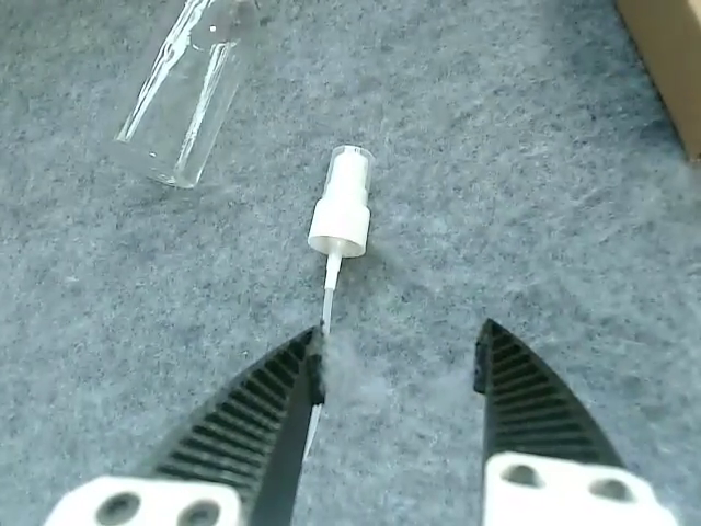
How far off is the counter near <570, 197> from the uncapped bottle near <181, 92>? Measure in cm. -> I get 18.8 cm.
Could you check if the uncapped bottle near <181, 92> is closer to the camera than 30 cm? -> yep
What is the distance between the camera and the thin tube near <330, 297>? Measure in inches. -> Close to 7.2 in.
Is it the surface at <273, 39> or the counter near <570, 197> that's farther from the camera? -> The surface at <273, 39> is the more distant one.
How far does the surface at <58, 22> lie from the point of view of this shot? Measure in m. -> About 0.289 m.
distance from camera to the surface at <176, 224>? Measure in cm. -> It's roughly 23.0 cm from the lens.
